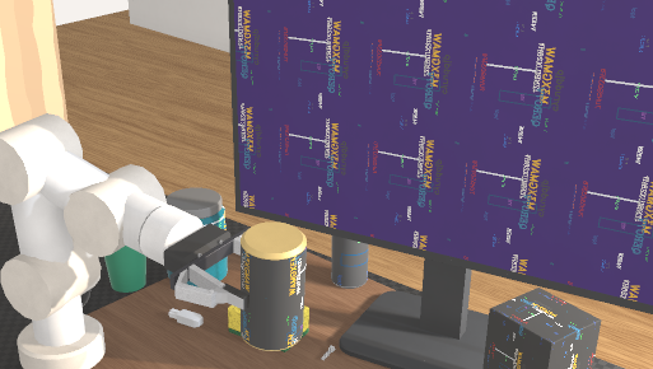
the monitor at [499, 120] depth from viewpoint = 99.4 centimetres.
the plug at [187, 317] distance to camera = 116.6 centimetres.
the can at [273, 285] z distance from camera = 85.4 centimetres.
